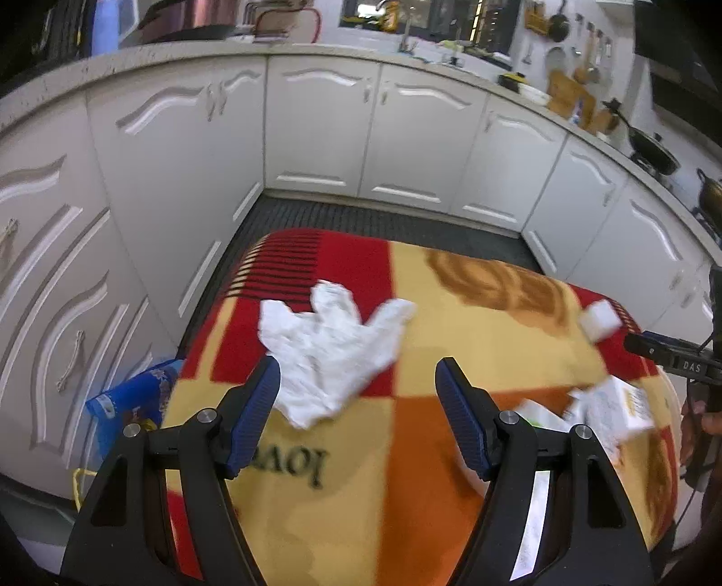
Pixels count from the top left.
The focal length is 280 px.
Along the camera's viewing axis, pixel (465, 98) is 868 mm out.
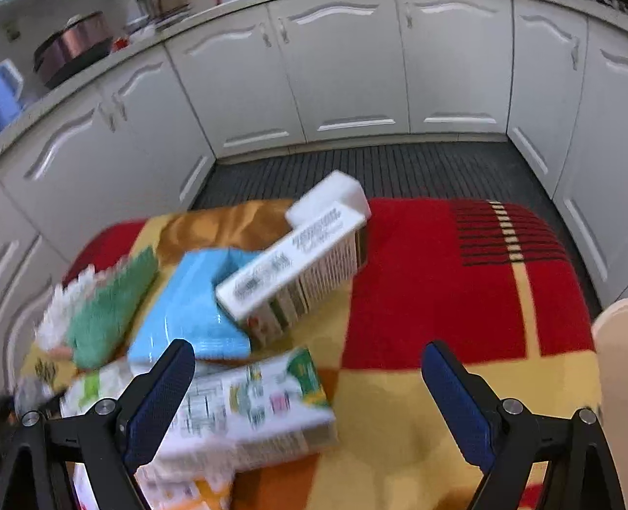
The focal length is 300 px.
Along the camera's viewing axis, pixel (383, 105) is 1097 mm out.
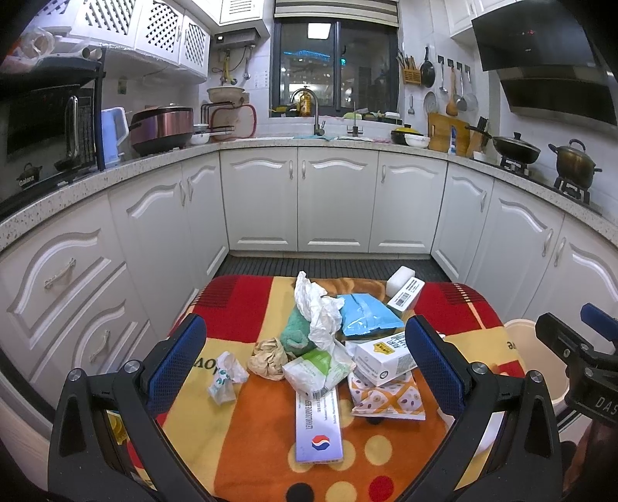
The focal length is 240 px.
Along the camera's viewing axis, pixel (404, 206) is 1361 mm out.
